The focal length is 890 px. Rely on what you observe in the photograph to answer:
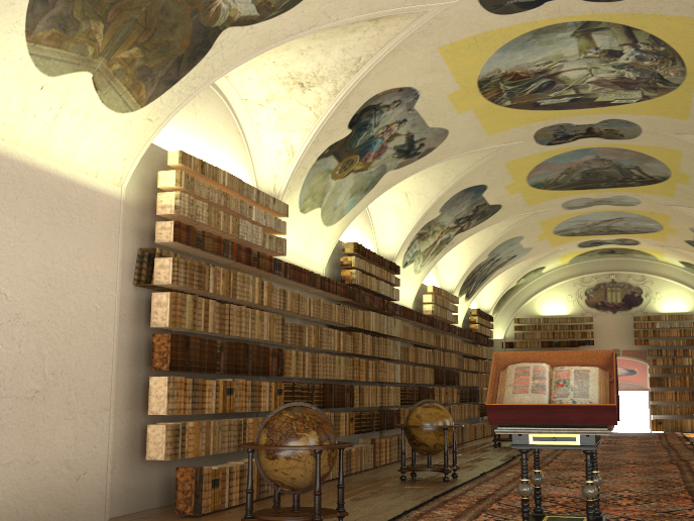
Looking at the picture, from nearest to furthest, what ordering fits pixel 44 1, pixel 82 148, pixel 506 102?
pixel 44 1 < pixel 82 148 < pixel 506 102

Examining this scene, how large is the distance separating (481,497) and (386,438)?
7.01 m

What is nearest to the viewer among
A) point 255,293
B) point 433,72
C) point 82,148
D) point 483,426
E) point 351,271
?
point 82,148

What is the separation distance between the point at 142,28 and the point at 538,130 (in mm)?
11628

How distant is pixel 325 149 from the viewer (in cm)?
1623

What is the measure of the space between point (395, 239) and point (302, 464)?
14.0 meters

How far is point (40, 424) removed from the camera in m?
10.0

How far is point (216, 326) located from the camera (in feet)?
42.6

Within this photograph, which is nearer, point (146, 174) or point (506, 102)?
point (146, 174)

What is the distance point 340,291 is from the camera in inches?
725

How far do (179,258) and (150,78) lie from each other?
238 centimetres

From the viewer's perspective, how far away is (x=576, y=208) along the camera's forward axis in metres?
28.6

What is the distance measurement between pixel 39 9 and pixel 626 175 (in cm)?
1843

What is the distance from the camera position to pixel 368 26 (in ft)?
44.7

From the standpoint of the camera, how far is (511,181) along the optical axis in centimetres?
2383

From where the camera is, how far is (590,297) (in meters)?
38.9

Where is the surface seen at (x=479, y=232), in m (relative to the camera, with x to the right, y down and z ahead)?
(4.37, -0.92, 29.29)

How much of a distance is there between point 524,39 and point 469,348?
61.3ft

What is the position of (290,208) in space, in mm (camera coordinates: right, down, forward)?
(-1050, -964, 16595)

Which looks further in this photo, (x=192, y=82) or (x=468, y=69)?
(x=468, y=69)

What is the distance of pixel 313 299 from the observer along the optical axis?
1686cm

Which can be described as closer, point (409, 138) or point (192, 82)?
point (192, 82)

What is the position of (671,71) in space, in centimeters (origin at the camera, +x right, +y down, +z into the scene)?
(588, -343, 1593)
